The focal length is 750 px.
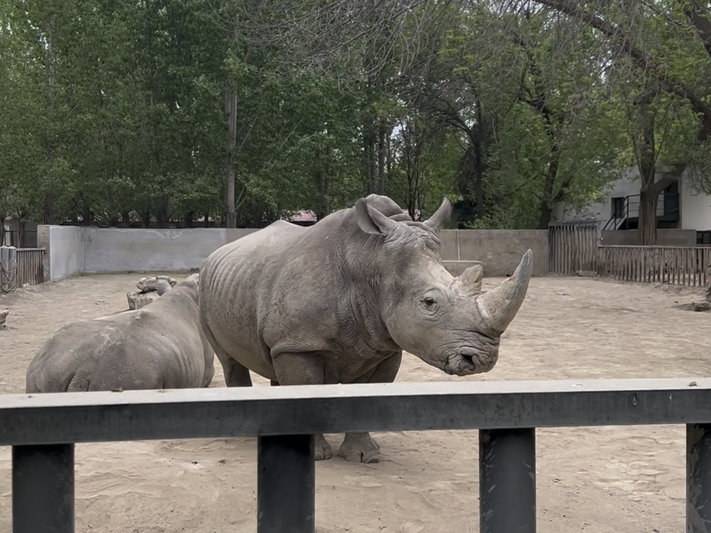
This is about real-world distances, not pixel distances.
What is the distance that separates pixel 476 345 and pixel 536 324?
940 cm

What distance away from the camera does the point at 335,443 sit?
5289mm

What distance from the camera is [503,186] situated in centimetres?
3086

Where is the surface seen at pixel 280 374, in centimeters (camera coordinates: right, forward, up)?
(-47, 464, -67)

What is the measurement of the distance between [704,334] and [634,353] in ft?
8.05

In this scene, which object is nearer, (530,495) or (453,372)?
(530,495)

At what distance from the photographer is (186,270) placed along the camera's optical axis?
27.2m

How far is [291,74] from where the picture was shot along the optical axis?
69.1ft

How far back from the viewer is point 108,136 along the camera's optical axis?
1136 inches

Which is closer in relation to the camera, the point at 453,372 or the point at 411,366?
the point at 453,372

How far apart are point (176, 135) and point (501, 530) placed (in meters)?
28.7

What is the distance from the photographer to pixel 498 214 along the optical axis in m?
31.0

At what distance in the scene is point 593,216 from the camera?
130ft

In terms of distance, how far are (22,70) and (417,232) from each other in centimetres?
2847

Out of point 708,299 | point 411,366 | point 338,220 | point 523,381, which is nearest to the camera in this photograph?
point 523,381

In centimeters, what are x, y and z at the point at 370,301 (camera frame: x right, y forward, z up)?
(9, 445, -21)

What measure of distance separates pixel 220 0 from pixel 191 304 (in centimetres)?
2244

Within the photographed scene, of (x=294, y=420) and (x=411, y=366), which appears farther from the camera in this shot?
(x=411, y=366)

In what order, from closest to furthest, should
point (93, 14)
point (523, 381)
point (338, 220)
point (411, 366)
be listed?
point (523, 381)
point (338, 220)
point (411, 366)
point (93, 14)

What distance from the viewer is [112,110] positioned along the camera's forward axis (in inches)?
1115

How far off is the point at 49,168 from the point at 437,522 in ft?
86.4

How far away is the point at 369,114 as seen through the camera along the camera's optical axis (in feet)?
99.7

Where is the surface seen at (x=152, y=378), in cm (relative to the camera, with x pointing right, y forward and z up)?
(-139, 510, -76)
